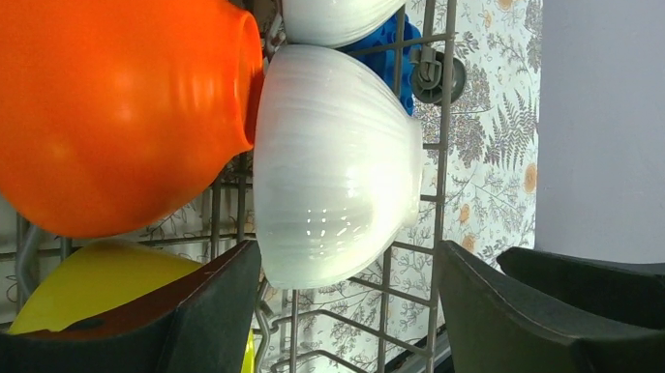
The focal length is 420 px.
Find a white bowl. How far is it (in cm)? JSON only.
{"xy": [337, 152], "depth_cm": 15.7}
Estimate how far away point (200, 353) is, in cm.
9.1
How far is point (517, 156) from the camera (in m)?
0.520
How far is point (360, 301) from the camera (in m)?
0.330
